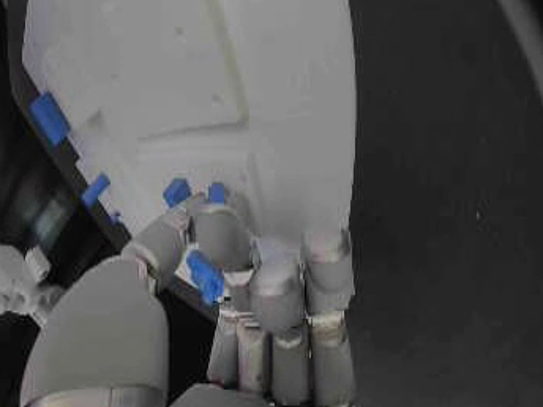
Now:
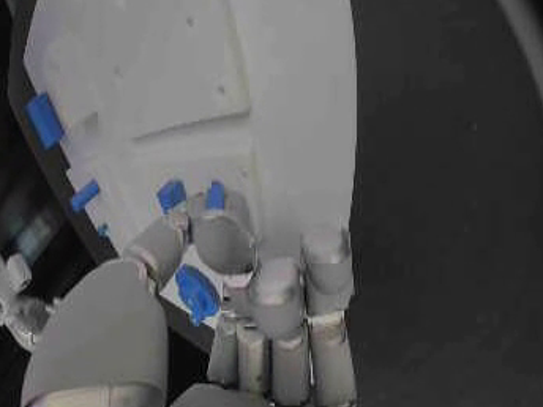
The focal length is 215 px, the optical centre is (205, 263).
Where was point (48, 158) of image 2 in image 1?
[57, 153]
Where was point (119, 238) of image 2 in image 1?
[131, 224]
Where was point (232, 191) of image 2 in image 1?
[234, 191]
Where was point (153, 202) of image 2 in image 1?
[161, 197]
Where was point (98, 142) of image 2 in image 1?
[104, 139]
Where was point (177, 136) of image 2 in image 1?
[179, 137]
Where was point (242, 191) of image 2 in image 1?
[243, 191]
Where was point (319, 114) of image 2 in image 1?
[316, 122]
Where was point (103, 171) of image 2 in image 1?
[112, 165]
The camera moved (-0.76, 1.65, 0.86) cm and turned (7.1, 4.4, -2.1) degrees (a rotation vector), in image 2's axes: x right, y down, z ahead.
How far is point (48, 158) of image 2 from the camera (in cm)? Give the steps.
Match in image 1: (57, 153)
Lens distortion: too large to triangulate
Estimated depth: about 39.0 cm
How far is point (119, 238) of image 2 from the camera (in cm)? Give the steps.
Match in image 1: (131, 224)
Lens distortion: too large to triangulate
Estimated depth: about 29.9 cm
